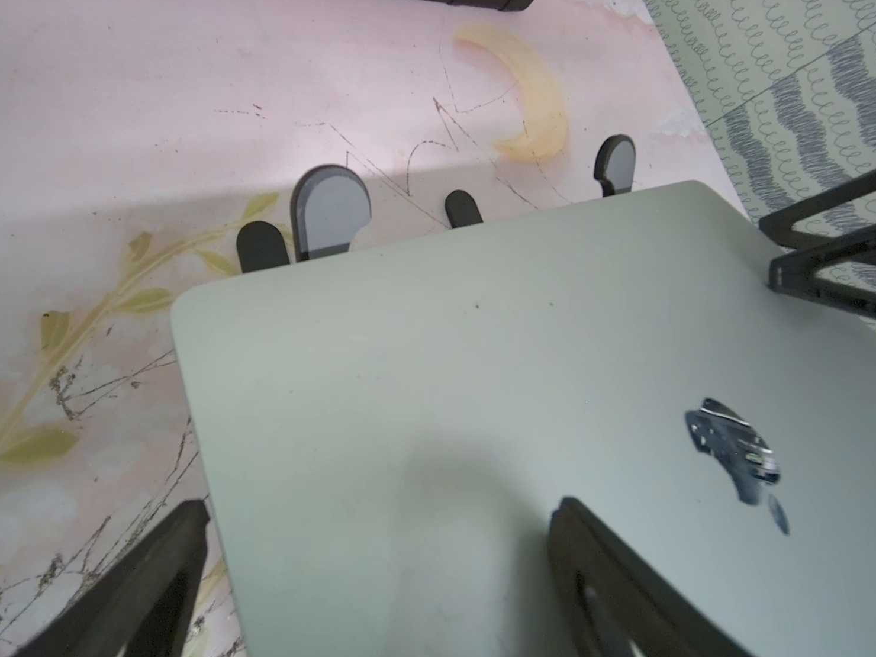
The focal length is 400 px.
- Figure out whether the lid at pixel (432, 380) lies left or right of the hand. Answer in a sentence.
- For alignment with the lid at pixel (432, 380), the direction of travel is right.
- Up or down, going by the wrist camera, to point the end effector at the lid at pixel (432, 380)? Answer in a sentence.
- For the jaws to point directly at the lid at pixel (432, 380), the camera frame direction is up.
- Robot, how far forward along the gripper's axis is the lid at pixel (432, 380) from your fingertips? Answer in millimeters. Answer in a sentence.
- Along the gripper's pointing direction, the lid at pixel (432, 380) lies ahead of the fingertips by 33 millimetres.
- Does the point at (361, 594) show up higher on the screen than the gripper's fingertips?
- No.
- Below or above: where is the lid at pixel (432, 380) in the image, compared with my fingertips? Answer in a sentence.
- In the image, the lid at pixel (432, 380) is above the fingertips.
